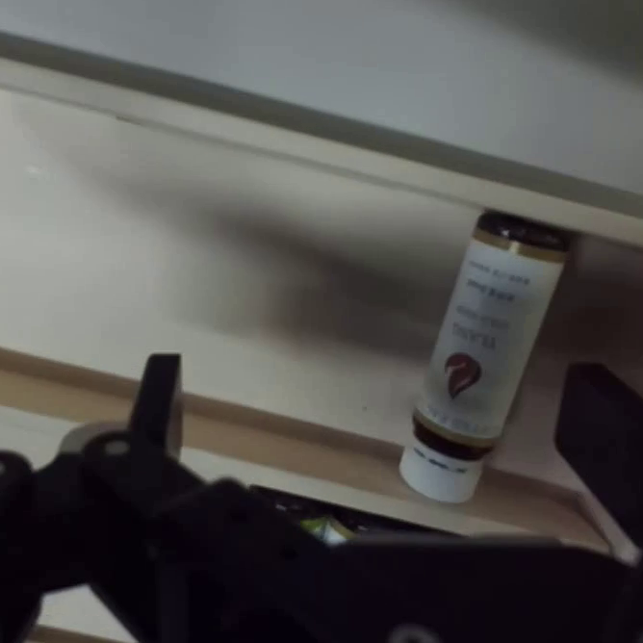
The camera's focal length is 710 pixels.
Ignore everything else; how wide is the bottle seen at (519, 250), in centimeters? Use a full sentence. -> Width-wise, the bottle seen at (519, 250) comes in at 2.4 cm.
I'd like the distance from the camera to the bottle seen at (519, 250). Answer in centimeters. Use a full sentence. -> The bottle seen at (519, 250) has a depth from the camera of 18.0 cm.
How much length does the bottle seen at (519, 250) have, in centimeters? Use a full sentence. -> Judging from the image, the bottle seen at (519, 250) is about 8.1 cm long.
